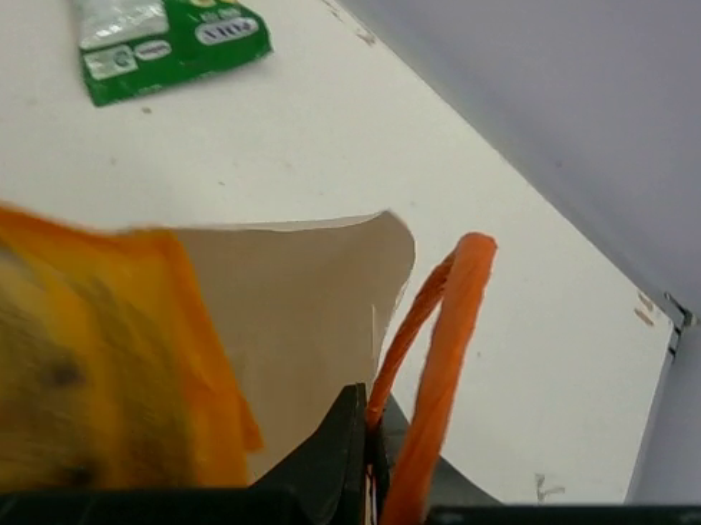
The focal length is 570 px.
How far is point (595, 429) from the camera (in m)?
0.535
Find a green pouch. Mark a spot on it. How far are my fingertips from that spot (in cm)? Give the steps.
Where the fingertips would meet: pixel (367, 387), depth ≈ 14.9 cm
Green pouch: pixel (158, 26), depth ≈ 37.5 cm
Ahead = object depth - fingertip depth = 37.5 - 14.9 = 22.6 cm
Right of the fingertips ≈ -14.3 cm
Down from the fingertips ≈ -21.4 cm
Straight-line distance = sqrt(ahead^2 + right^2 + down^2) = sqrt(22.6^2 + (-14.3)^2 + (-21.4)^2) = 34.3 cm
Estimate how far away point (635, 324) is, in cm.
59.4
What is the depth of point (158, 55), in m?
0.385
